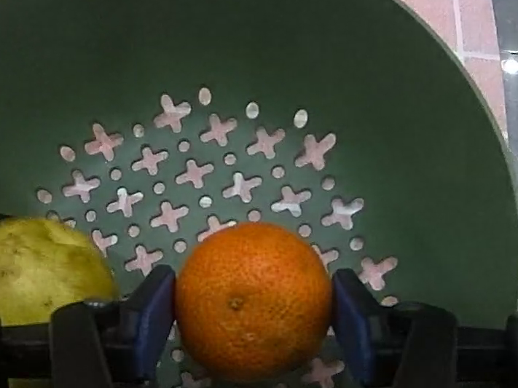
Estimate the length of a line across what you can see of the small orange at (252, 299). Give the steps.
Actual size ≈ 3.9 cm
Edges: (232, 227), (274, 375)
Apparent size = sqrt((274 - 232)^2 + (375 - 227)^2) = 154 px
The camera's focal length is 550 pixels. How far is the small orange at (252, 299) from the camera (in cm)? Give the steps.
Distance = focal length * actual size / apparent size = 550 * 3.9 / 154 = 13.9 cm
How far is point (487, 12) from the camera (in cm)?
24.7
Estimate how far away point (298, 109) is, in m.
0.22
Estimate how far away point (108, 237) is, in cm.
21.7
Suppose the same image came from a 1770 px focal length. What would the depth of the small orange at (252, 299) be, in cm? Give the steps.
Distance = focal length * actual size / apparent size = 1770 * 3.9 / 154 = 44.8 cm
